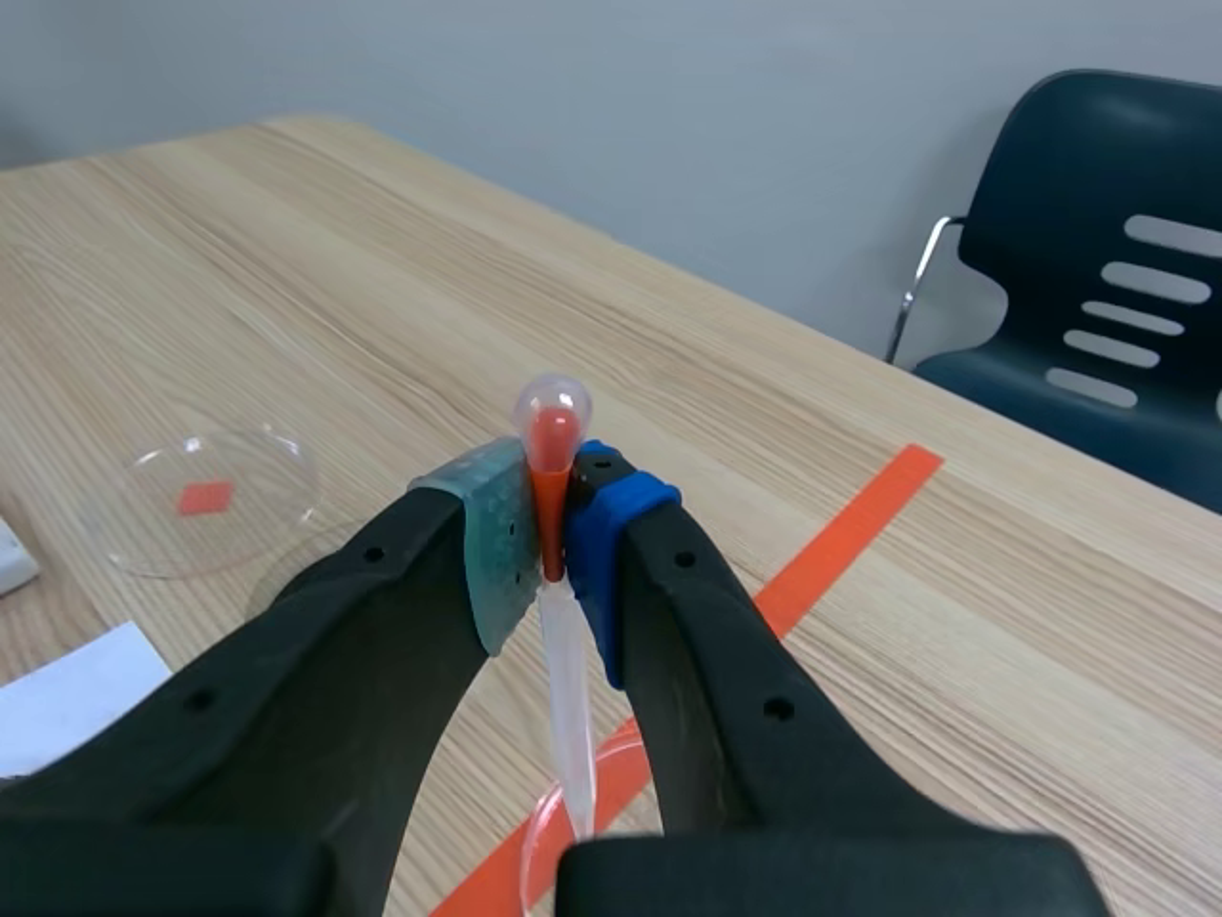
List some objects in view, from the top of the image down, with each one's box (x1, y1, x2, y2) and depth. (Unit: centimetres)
- dark blue plastic chair: [888, 71, 1222, 512], 76.8 cm
- clear petri dish: [84, 428, 317, 579], 33.2 cm
- red tape strip: [432, 445, 941, 917], 22.0 cm
- white plastic object: [0, 518, 40, 596], 28.6 cm
- white plastic object: [538, 575, 596, 841], 12.9 cm
- white paper: [0, 623, 170, 778], 25.0 cm
- clear petri dish: [519, 732, 661, 917], 25.1 cm

